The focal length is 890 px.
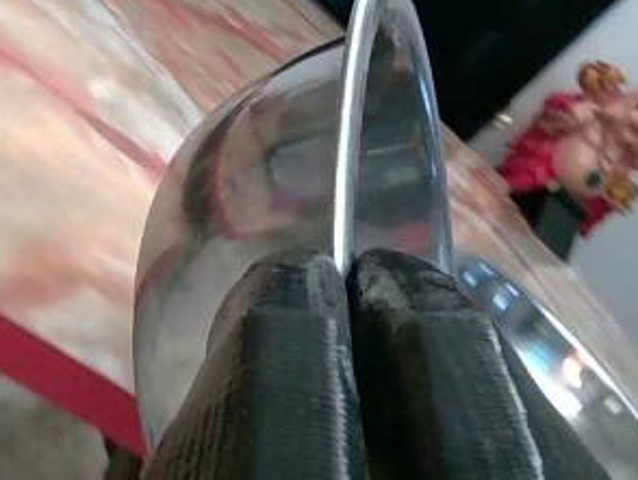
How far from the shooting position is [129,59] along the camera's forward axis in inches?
17.68

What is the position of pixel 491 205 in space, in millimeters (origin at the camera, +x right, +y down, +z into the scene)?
(185, -35, 949)

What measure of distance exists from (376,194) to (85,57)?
242 mm

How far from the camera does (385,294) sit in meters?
0.09

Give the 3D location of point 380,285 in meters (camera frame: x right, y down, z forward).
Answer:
(0.006, 0.005, 0.090)

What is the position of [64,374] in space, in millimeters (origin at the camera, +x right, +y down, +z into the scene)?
(-73, 39, 251)

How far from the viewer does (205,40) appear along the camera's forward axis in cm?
57.7

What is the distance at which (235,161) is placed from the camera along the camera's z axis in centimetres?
13.5

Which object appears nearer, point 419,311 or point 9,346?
point 419,311

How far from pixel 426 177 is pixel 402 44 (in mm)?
38

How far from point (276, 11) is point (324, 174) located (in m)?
0.73

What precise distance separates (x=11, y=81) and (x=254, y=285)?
0.28 metres

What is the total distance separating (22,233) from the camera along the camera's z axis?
0.868 feet

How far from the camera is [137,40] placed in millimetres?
478

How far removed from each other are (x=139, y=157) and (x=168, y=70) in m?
0.12

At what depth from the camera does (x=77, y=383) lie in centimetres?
25.3

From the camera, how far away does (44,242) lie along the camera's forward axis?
271 mm

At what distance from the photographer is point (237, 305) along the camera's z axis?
0.09 meters

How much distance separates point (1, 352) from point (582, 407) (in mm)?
284
